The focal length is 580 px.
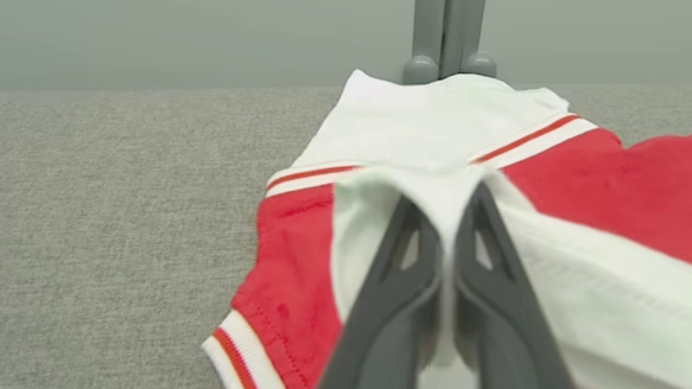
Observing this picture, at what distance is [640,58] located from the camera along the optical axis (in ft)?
2.12

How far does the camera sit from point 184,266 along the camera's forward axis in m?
0.23

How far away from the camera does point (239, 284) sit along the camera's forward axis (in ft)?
0.71

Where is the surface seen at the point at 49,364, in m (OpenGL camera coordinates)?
(-0.092, -0.053, -0.196)

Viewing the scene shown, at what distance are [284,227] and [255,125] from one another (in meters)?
0.09

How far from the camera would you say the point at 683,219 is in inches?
9.17

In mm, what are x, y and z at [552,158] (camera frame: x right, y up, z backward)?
(94, 16, -252)

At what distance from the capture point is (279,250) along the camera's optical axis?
222 millimetres

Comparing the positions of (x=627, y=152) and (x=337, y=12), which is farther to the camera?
(x=337, y=12)

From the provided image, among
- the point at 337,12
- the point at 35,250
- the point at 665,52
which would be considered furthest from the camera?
the point at 665,52

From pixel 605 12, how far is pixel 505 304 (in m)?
0.63

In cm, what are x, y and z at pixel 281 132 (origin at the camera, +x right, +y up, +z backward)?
(-3.1, 3.2, -29.7)

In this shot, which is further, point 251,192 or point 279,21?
point 279,21

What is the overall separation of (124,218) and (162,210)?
0.048ft

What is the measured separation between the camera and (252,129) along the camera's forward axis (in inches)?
11.83

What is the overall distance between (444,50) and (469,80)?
333mm

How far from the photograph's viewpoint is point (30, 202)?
25.5cm

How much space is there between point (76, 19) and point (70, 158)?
0.35 meters

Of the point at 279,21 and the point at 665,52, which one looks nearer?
the point at 279,21

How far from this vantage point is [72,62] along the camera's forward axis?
60.3cm

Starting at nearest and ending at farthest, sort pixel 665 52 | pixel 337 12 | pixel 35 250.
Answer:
pixel 35 250 → pixel 337 12 → pixel 665 52

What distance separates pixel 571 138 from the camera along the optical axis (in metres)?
0.26

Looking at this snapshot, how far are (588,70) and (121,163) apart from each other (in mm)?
558
